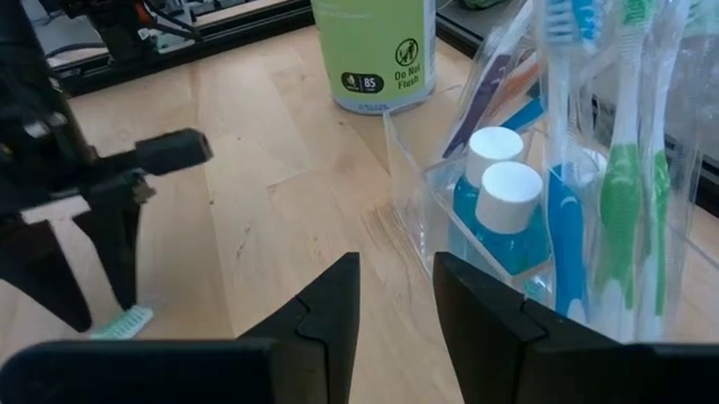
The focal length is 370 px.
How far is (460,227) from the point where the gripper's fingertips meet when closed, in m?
0.057

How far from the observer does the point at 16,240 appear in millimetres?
194

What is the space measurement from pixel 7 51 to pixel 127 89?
329 mm

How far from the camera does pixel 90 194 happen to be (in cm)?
19.4

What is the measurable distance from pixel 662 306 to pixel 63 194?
0.284 m

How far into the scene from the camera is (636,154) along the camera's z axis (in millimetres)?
115

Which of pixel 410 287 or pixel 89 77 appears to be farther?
pixel 89 77

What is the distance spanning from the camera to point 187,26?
1.635 feet

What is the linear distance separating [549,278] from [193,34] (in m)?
0.533

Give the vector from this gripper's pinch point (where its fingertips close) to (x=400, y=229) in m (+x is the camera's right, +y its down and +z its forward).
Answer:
(0.017, -0.001, 0.143)

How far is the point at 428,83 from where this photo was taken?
1.132 feet

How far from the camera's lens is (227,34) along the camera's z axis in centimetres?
49.6

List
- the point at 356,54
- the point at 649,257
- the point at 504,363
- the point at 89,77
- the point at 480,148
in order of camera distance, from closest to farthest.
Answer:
the point at 504,363
the point at 649,257
the point at 480,148
the point at 356,54
the point at 89,77

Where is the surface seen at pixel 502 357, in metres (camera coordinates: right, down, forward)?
(0.025, 0.028, 0.065)

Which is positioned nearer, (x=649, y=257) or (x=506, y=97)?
(x=649, y=257)

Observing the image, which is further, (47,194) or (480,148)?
(47,194)

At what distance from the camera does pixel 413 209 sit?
26.1 centimetres

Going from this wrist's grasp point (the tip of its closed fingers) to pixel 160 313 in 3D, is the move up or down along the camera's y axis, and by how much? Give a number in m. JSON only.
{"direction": "down", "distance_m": 0.052}

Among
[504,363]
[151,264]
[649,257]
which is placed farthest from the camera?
[151,264]

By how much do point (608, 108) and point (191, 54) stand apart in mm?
518

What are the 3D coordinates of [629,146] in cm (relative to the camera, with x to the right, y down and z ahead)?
(8.6, -1.9, 11.6)

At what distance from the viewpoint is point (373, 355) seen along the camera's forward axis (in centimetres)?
19.7

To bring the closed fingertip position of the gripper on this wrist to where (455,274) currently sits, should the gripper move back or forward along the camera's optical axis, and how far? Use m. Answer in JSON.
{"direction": "back", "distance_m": 0.022}

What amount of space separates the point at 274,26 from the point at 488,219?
0.483m

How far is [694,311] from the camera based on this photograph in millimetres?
186

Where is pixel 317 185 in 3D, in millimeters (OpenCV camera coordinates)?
(-35, -15, 294)

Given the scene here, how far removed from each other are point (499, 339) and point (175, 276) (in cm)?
24.2
